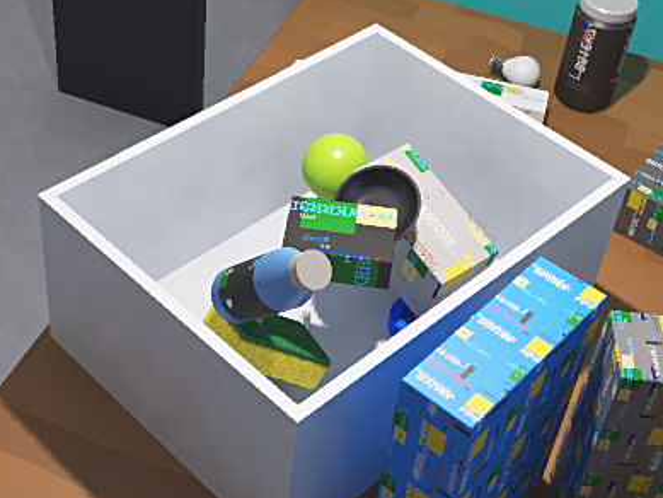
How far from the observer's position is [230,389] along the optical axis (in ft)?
2.865

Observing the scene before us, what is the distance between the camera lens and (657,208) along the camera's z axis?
1.206 metres

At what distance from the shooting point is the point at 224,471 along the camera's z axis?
944mm

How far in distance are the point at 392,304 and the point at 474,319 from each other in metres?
0.280

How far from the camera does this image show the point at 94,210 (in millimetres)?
1010

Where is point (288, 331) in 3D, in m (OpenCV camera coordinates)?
(-0.037, 0.071, 1.043)

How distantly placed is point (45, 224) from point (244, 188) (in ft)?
0.779

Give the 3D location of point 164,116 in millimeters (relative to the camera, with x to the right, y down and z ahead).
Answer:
(-378, -298, 2711)

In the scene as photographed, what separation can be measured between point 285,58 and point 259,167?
302 mm

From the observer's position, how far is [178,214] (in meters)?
1.101

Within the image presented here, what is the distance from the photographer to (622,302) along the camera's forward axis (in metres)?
1.181

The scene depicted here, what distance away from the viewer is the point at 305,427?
0.839 meters

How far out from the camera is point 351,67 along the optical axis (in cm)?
117.8

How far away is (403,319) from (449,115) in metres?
0.201

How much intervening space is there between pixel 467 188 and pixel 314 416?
41.4 centimetres

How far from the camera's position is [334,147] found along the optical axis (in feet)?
3.700

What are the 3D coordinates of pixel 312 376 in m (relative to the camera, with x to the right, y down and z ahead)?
(-0.016, 0.108, 1.036)
